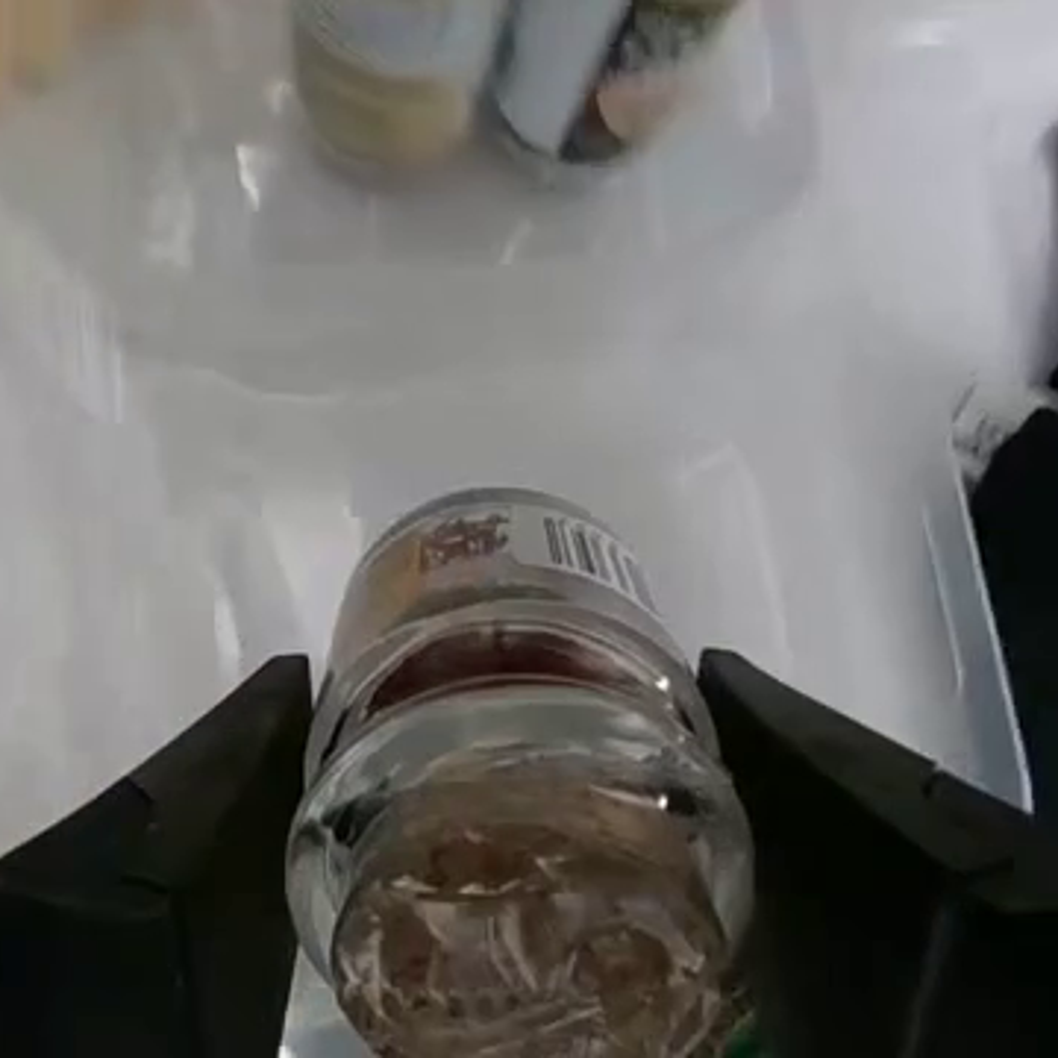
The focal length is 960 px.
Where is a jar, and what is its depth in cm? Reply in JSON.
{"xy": [515, 853], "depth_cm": 7.6}
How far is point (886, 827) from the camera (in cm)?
6.6
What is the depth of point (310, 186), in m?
0.303
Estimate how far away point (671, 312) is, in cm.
30.9
